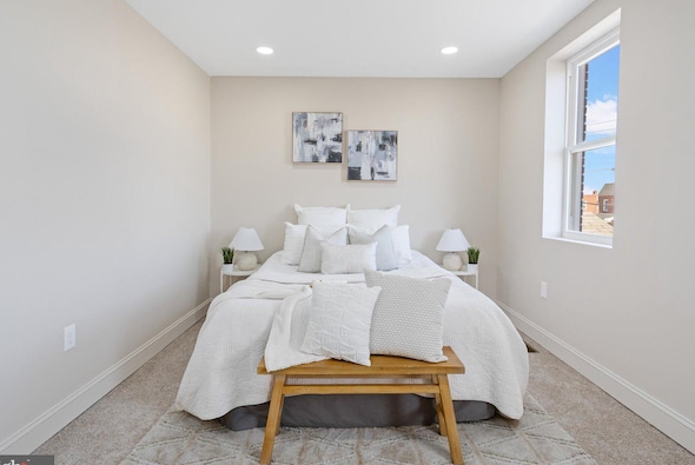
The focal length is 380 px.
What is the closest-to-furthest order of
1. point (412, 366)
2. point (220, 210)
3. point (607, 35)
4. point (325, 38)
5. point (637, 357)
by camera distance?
1. point (412, 366)
2. point (637, 357)
3. point (607, 35)
4. point (325, 38)
5. point (220, 210)

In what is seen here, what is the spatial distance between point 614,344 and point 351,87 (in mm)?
3099

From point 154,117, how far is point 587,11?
3.08 meters

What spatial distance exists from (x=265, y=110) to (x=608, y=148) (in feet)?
9.84

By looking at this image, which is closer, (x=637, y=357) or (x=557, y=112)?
(x=637, y=357)

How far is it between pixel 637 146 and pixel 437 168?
6.54 feet

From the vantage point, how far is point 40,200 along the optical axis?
1795 millimetres

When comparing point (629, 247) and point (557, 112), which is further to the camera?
point (557, 112)

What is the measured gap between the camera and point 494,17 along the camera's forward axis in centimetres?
262

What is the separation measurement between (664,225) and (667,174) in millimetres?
252

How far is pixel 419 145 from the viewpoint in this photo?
3926 mm

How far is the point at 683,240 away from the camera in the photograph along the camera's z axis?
1.78 m

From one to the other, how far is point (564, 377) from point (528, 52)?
259cm

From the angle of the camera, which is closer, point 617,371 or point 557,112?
point 617,371

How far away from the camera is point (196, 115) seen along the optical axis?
11.7 ft

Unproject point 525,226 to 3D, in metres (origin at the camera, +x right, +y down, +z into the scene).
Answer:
(1.57, -0.05, 3.35)

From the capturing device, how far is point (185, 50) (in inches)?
127

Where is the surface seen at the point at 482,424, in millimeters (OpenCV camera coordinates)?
(674, 958, 1907)

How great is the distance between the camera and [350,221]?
3677 mm

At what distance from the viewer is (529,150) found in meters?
3.29

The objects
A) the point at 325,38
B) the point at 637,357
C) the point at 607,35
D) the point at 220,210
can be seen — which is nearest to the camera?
the point at 637,357

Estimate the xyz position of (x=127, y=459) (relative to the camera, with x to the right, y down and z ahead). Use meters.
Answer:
(-0.94, 0.98, 1.65)

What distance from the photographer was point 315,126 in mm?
3882
